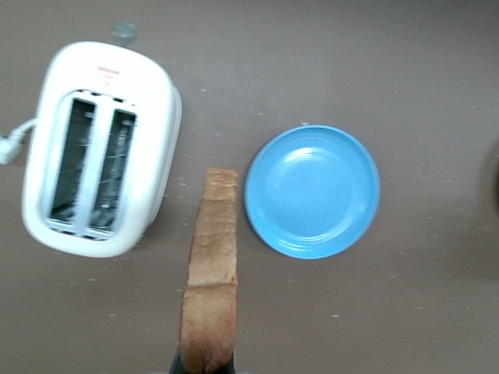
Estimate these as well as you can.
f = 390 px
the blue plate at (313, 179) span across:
8 in
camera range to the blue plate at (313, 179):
23 in
